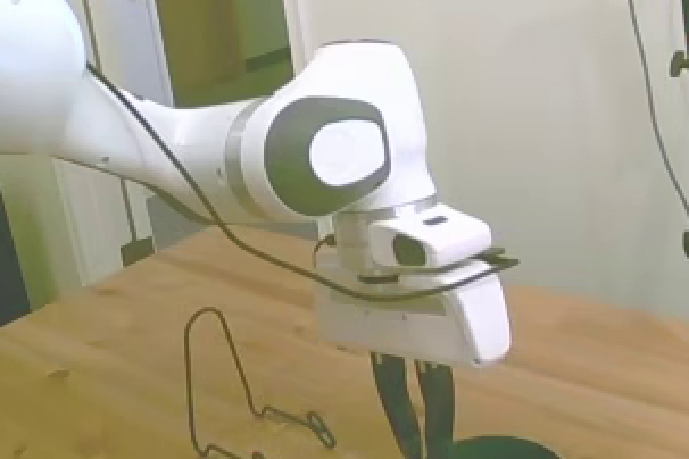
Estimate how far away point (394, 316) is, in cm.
71.6
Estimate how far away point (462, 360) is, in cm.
66.4
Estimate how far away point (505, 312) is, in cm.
66.6
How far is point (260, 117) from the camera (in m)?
0.631
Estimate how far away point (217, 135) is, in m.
0.662
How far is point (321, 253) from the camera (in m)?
0.802
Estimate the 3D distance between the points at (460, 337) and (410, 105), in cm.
17.8
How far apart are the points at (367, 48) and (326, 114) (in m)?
0.084
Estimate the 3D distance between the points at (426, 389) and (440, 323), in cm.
7.0
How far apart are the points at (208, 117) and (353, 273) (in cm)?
18.0
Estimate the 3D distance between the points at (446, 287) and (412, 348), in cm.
8.0
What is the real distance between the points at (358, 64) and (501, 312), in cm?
21.2
